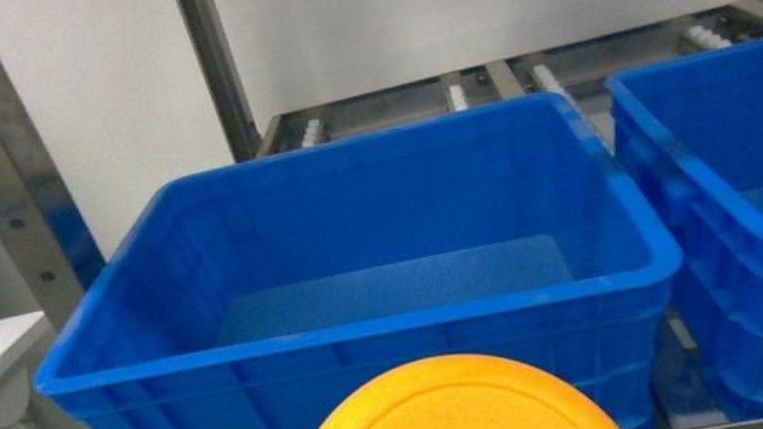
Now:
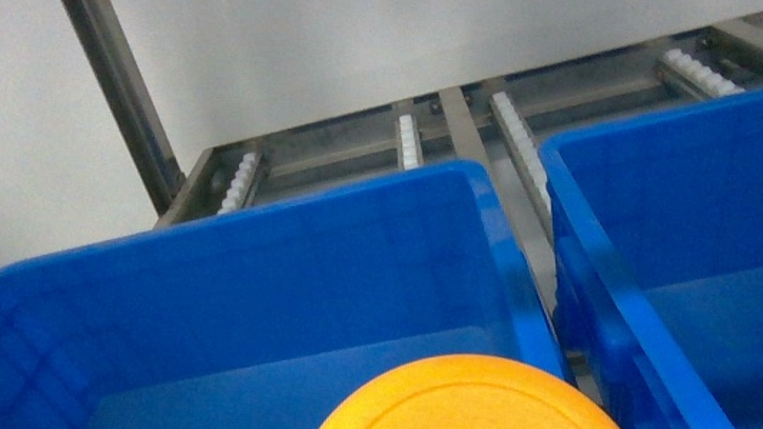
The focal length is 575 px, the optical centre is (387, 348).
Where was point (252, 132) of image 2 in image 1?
[317, 101]
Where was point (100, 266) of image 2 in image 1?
[252, 179]
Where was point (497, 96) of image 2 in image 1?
[538, 68]
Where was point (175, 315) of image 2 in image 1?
[304, 223]
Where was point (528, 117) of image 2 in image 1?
[567, 87]
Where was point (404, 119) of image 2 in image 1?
[454, 89]
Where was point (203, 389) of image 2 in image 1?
[321, 288]
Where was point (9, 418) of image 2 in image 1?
[181, 297]
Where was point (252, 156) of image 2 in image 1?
[316, 122]
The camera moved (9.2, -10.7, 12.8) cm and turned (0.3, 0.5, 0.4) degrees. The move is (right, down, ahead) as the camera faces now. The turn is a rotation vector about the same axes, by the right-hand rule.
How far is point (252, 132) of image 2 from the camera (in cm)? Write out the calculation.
Same point in image 1: (317, 101)
Lens distortion: small
Corrected for the turn = (317, 101) rotated by (-0.3, -0.5, -0.4) degrees = (310, 105)
Shift in x = 310 - 252 = 58 px
Pixels from centre = 310 - 387 = -77 px
Depth = (focal length * move right - pixels from centre * move ahead) / shift = (575 * 9.2 - (-77) * 12.8) / 58 = (5290 - (-985.6)) / 58 = 6275.6 / 58 = 108.2 cm
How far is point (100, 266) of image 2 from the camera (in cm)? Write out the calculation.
Same point in image 1: (252, 179)
Lens distortion: small
Corrected for the turn = (252, 179) rotated by (-0.3, -0.5, -0.4) degrees = (246, 183)
Shift in x = 246 - 100 = 146 px
Pixels from centre = 246 - 387 = -141 px
Depth = (focal length * move right - pixels from centre * move ahead) / shift = (575 * 9.2 - (-141) * 12.8) / 146 = (5290 - (-1804.8)) / 146 = 7094.8 / 146 = 48.6 cm
